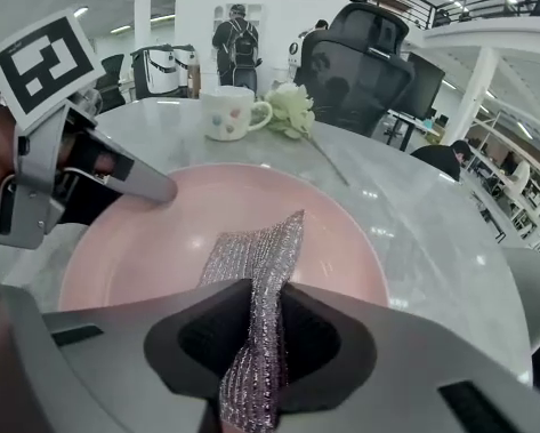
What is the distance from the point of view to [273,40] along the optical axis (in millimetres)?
2147

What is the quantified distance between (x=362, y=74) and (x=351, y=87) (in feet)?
0.228

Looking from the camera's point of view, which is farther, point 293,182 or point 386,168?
point 386,168

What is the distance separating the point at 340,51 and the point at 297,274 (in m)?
0.734

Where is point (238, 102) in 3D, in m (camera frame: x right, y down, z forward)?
(-0.052, -0.186, 0.245)

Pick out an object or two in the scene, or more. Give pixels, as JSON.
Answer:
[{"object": "silver mesh scrubber", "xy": [256, 287]}]

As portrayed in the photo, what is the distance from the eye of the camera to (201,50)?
7.666ft

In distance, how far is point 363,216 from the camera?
0.223 metres

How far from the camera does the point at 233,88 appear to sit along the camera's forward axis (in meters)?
0.292

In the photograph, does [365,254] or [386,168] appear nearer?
[365,254]

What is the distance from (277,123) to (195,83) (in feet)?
12.121

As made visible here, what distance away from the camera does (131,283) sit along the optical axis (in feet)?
0.391

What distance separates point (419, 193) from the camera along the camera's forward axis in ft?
0.963

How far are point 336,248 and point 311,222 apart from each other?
38 millimetres

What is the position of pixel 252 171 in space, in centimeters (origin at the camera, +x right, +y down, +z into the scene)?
(-2.0, -5.3, 20.0)

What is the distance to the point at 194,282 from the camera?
0.136 metres

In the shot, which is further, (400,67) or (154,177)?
(400,67)

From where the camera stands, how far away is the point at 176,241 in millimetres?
153
